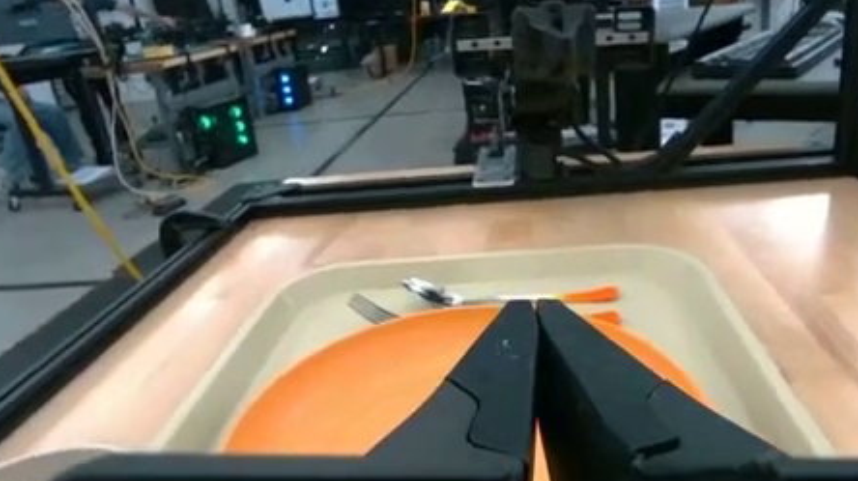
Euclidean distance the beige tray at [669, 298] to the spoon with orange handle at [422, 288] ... 0.199 m
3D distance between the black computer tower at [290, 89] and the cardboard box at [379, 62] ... 0.888 m
